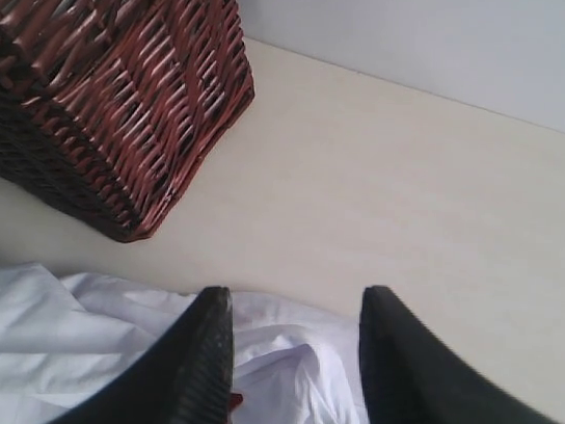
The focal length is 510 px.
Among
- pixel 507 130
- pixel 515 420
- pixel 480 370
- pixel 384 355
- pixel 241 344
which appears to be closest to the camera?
pixel 515 420

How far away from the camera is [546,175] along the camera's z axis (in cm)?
48.5

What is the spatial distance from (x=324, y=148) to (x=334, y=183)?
44 mm

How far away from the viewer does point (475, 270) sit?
0.45m

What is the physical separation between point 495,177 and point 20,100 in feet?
1.33

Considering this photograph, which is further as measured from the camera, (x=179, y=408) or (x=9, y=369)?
(x=9, y=369)

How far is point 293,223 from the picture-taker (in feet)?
1.60

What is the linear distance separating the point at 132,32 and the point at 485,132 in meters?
0.35

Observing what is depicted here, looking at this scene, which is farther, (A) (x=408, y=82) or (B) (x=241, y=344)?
(A) (x=408, y=82)

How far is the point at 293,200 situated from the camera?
0.50 metres

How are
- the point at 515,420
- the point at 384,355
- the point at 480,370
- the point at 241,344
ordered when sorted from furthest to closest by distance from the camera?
the point at 480,370
the point at 241,344
the point at 384,355
the point at 515,420

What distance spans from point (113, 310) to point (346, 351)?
19.4 cm

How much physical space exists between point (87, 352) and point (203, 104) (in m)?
0.23

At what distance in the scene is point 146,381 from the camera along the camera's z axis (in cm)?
8.0

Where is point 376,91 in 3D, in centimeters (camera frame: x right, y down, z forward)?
(10.3, -13.1, 55.1)

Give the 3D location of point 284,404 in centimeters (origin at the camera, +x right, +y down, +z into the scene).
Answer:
(0.1, 11.5, 31.6)

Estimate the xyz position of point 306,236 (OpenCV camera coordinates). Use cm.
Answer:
(2.3, 2.3, 48.0)

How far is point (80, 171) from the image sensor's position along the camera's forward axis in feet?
1.24

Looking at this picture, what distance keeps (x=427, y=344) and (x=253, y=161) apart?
443 millimetres

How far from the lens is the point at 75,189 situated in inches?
16.63

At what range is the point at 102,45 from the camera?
31.9cm

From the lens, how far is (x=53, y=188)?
0.45 m

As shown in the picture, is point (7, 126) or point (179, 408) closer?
point (179, 408)
